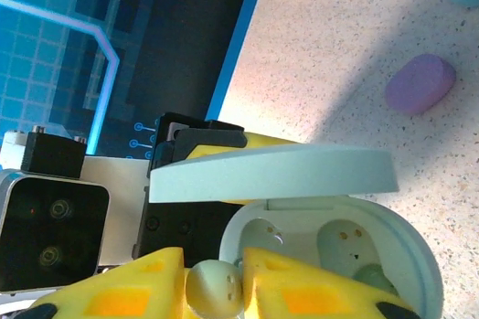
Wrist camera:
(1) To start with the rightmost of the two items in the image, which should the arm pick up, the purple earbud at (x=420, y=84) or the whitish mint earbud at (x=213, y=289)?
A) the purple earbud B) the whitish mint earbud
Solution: A
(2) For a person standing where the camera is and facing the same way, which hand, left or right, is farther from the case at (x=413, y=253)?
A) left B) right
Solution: A
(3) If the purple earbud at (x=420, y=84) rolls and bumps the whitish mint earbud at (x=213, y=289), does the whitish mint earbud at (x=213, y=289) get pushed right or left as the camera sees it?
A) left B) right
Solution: A
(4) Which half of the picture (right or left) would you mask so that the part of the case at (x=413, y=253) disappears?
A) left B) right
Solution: B
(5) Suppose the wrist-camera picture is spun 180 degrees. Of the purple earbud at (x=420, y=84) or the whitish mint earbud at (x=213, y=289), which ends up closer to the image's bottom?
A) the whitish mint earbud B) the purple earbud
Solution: B
